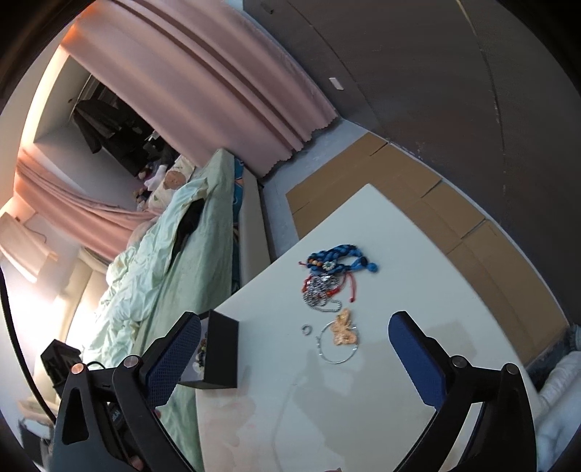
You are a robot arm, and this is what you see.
The spot at (x=147, y=260) is farther from the camera than the spot at (x=207, y=261) by 19.2 in.
The distance from the spot at (x=403, y=171) to the spot at (x=413, y=235) is 31.3 in.
Judging by eye, the spot at (x=413, y=235) is 8.9 in from the camera.
The z-distance from the camera to the spot at (x=203, y=109) is 48.2 in.
The distance from the camera to the spot at (x=399, y=410) is 5.7 in.
Measured point to point, the spot at (x=147, y=260) and the spot at (x=207, y=261) are 30.6 in apart.
Taking the spot at (x=403, y=171) as the reference, the spot at (x=288, y=97) is farther away by 16.3 in.
The 3D distance between the spot at (x=203, y=109) and the spot at (x=399, y=410) comes to 67.1 in.
